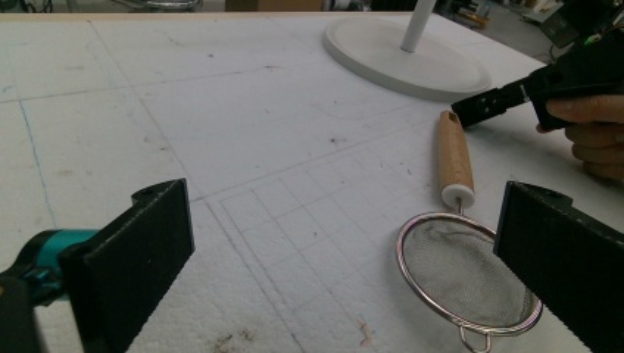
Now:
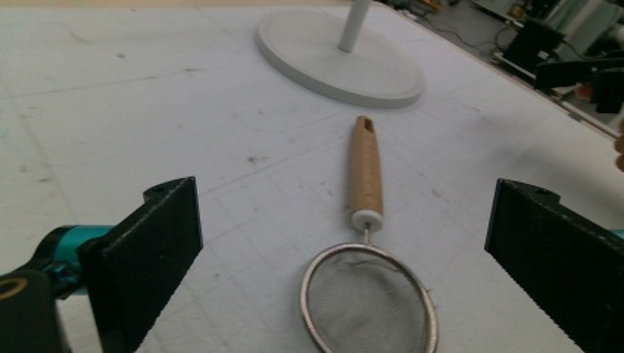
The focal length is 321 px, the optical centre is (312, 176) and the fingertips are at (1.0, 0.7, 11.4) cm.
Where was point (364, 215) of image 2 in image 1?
[455, 190]
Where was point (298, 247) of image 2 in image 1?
[386, 216]
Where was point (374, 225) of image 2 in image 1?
[465, 200]
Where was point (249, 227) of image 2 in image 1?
[339, 196]
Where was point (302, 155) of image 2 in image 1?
[379, 139]
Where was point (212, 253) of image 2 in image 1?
[309, 215]
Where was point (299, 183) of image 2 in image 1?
[379, 162]
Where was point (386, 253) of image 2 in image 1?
[477, 223]
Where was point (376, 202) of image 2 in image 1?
[466, 178]
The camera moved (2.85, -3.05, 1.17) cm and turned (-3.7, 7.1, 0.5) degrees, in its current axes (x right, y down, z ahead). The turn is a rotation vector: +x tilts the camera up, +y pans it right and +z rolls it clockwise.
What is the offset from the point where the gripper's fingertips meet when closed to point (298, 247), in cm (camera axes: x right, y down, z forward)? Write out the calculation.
Same point in image 1: (386, 216)
Lens distortion: small
With the camera's turn undone = (386, 216) rotated by (3.7, -7.1, -0.5) degrees = (345, 194)
Disparity in y = 194 - 247 = -53 px
Pixels from centre = 194 - 176 = 18 px
Depth = (focal length · move down - pixels from centre · move ahead) / disparity = (321 · (-3.05) - 18 · 1.17) / (-53) = (-979.05 - 21.06) / (-53) = -1000.11 / (-53) = 18.9 cm
Right of the camera = (x - centre x) · depth / focal length = (298 - 312) · 18.9 / 321 = -0.8 cm
Down from the camera = (y - centre y) · depth / focal length = (247 - 176) · 18.9 / 321 = 4.2 cm
From the fingertips = (right, down, depth) - fingertips = (-0.8, 4.2, 18.9) - (1.0, 0.7, 11.4) = (-1.8, 3.5, 7.5) cm
Between the fingers? no
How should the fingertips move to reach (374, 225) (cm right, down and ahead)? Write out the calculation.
Same point in image 1: (465, 200)
Lens distortion: small
With the camera's turn undone = (465, 200) rotated by (3.7, -7.1, -0.5) degrees = (418, 177)
Disparity in y = 177 - 225 = -48 px
Pixels from centre = 177 - 176 = 1 px
Depth = (focal length · move down - pixels from centre · move ahead) / disparity = (321 · (-3.05) - 1 · 1.17) / (-48) = (-979.05 - 1.17) / (-48) = -980.22 / (-48) = 20.4 cm
Right of the camera = (x - centre x) · depth / focal length = (374 - 312) · 20.4 / 321 = 3.9 cm
Down from the camera = (y - centre y) · depth / focal length = (225 - 176) · 20.4 / 321 = 3.1 cm
From the fingertips = (right, down, depth) - fingertips = (3.9, 3.1, 20.4) - (1.0, 0.7, 11.4) = (2.9, 2.4, 9.0) cm
Between the fingers? no
